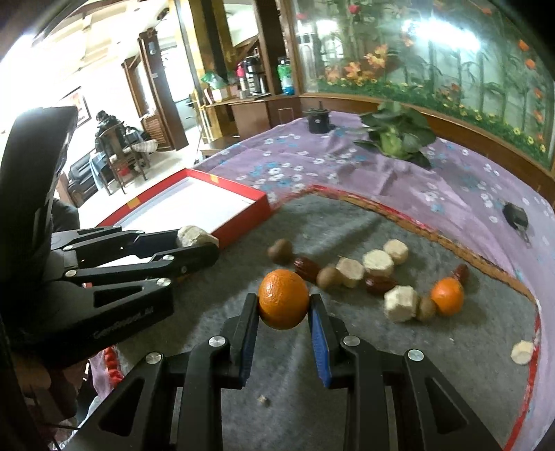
Give me the range from the camera to the grey mat at pixel x=370, y=334. Report lengths in centimetres. Answer in JSON.
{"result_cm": 15.5}
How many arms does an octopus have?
An octopus has eight arms.
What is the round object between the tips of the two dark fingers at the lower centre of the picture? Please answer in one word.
Orange
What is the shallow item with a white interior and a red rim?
A tray or shallow box
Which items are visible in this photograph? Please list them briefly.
Gripper, orange fruits, brown and cream pieces, grey mat, red-rimmed tray, leafy plant, patterned tablecloth
Nearer to camera: the orange at pixel x=283, y=298, or pixel x=383, y=288? Answer in JSON.
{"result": "orange at pixel x=283, y=298"}
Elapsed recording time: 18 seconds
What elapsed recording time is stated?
18 seconds
